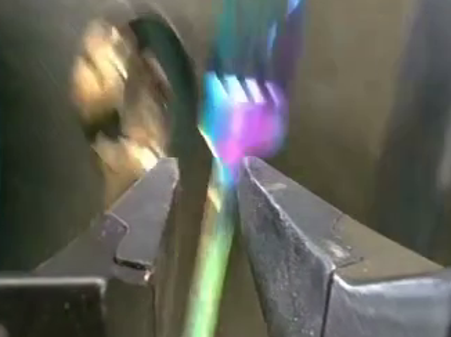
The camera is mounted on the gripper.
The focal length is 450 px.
Would lining up on the spoon @ (130, 94) mean heading right? Reply YES or NO.

NO

So is the fork @ (251, 108) left of the fingers, or right of them?

right

how far forward must the claw go to be level with the fork @ (251, 108)
(in cm) No need to be exact.

3 cm

